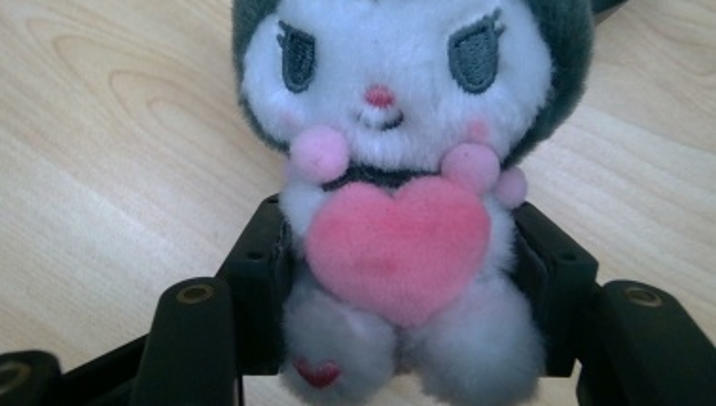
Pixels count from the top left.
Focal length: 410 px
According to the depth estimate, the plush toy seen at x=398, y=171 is 0.074 meters from the camera.
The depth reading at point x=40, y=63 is 0.183 meters.
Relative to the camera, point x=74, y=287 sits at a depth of 0.179 meters.
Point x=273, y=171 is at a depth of 0.181 meters.
